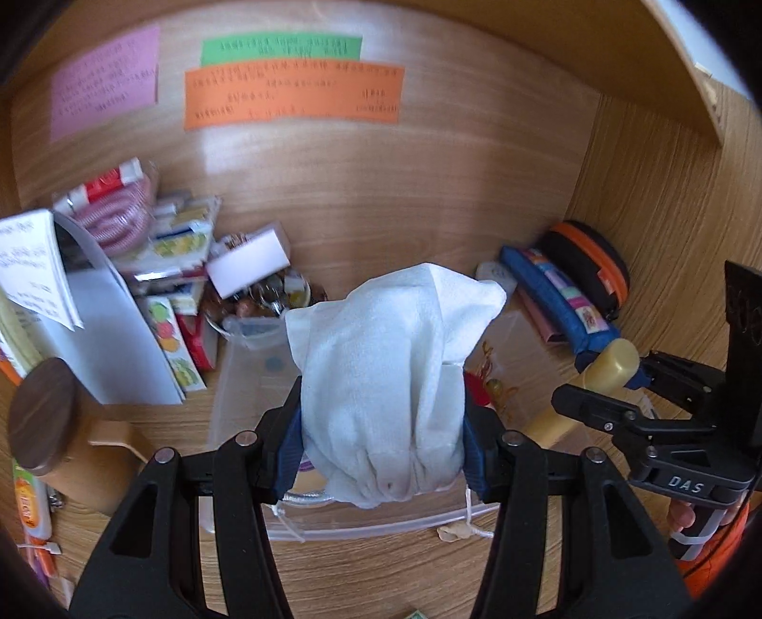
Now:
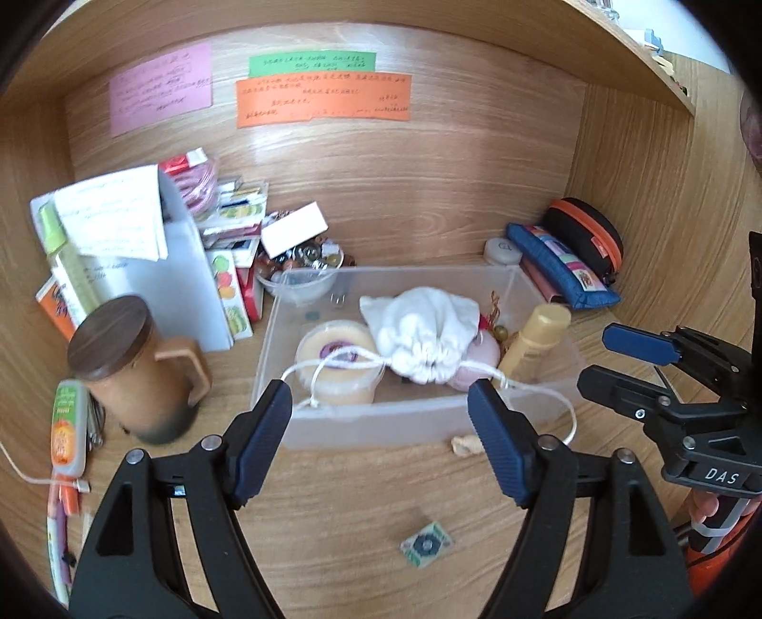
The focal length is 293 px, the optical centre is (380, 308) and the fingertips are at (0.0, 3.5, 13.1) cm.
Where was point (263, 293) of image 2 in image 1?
[217, 337]
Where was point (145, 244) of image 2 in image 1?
[56, 307]
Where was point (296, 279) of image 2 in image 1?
[249, 329]
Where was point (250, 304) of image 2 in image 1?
[199, 354]
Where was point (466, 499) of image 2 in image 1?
[452, 584]
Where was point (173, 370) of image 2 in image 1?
[113, 450]
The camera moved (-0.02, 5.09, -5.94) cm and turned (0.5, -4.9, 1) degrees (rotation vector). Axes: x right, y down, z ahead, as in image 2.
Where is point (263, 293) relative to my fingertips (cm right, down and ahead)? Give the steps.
Match in image 1: (217, 337)
Lens distortion: too large to triangulate
Depth ≈ 33.9 cm
Right of the camera ≈ -14.4 cm
Down from the camera ≈ -1.8 cm
From the fingertips = (right, down, depth) - fingertips = (-14.4, -1.8, 33.9) - (0.0, 3.5, 13.1) = (-14.4, -5.3, 20.8) cm
Would closing now pinch that exact spot? no
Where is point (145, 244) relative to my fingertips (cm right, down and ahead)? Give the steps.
Match in image 1: (56, 307)
Lens distortion: too large to triangulate
Depth ≈ 16.0 cm
Right of the camera ≈ -17.4 cm
Down from the camera ≈ -4.7 cm
From the fingertips = (right, down, depth) - fingertips = (-17.4, -4.7, 16.0) - (0.0, 3.5, 13.1) = (-17.4, -8.2, 2.9) cm
Would closing now pinch that exact spot? no
